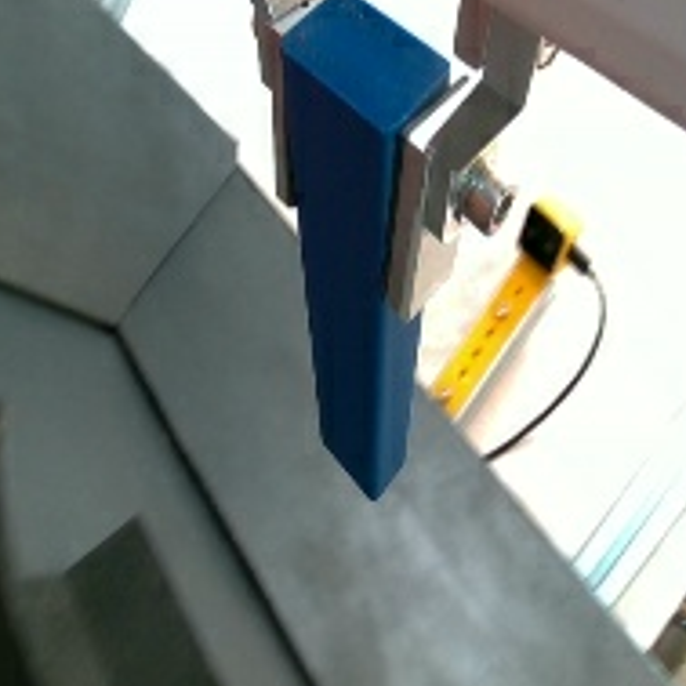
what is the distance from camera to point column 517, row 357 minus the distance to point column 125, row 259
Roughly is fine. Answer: 0.08 m
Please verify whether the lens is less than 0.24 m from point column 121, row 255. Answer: Nope
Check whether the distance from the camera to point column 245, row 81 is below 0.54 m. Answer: Nope
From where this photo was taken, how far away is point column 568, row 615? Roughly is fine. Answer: 0.41 m
